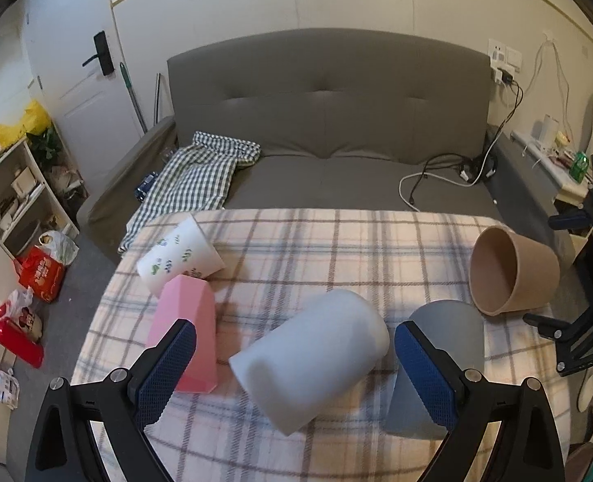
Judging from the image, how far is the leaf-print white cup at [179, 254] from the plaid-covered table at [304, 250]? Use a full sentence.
The Euclidean distance from the leaf-print white cup at [179, 254] to the plaid-covered table at [304, 250] measures 0.138m.

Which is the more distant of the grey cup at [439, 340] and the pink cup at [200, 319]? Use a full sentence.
Checking the grey cup at [439, 340] against the pink cup at [200, 319], the farther from the camera turns out to be the pink cup.

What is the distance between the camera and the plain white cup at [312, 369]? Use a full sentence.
The distance between the lens and the plain white cup at [312, 369] is 0.139m.

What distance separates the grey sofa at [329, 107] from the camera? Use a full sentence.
The grey sofa at [329, 107] appears at a camera distance of 0.729m.

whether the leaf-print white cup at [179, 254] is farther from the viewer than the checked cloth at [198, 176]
nope

